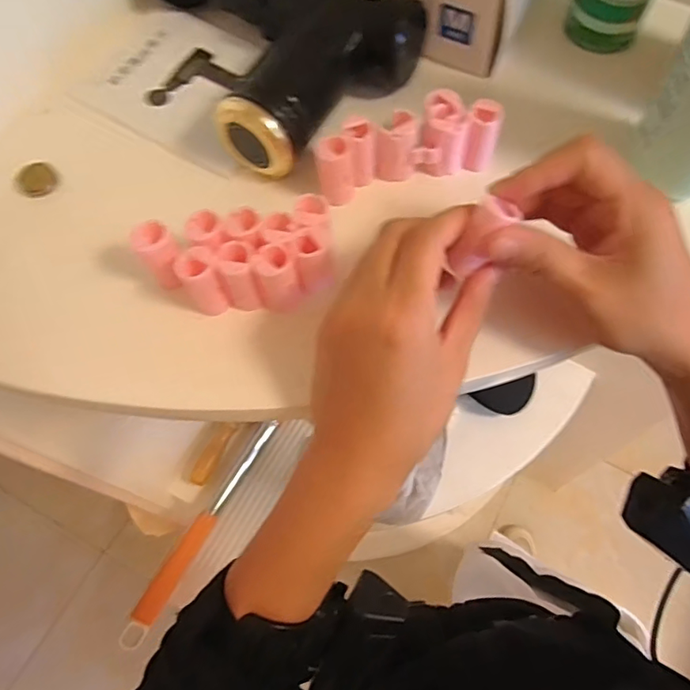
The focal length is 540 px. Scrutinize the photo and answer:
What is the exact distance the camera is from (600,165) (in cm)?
21.7

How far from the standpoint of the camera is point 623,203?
217mm

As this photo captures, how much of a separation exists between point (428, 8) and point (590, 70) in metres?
0.111

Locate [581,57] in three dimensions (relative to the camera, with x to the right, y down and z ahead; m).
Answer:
(0.157, -0.187, 0.357)

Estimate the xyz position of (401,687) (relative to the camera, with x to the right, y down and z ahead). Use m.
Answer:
(0.037, 0.224, 0.330)

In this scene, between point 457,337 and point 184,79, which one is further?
point 184,79

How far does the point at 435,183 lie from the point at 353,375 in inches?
5.92

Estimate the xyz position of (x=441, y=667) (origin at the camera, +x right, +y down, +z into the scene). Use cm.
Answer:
(6.3, 21.0, 32.8)

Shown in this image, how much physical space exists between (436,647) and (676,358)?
0.257 meters

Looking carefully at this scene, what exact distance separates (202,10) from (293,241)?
222 mm

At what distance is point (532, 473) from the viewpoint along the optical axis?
131.4 centimetres

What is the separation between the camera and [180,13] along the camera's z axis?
1.269ft

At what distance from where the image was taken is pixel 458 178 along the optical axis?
0.320 meters

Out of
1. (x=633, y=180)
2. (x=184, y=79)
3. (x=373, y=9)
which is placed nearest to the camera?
(x=633, y=180)

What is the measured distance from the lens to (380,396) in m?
0.220

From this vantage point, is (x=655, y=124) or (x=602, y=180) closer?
(x=602, y=180)

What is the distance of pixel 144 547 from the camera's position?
4.497 feet

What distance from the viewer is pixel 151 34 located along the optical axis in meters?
0.384

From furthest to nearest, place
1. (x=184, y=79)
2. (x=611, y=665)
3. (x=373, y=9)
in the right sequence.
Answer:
(x=184, y=79)
(x=373, y=9)
(x=611, y=665)

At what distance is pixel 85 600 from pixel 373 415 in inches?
55.16

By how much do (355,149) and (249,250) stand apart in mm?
84

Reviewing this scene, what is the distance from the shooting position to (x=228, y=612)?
9.56 inches

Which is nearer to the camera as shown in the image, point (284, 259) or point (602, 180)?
point (602, 180)
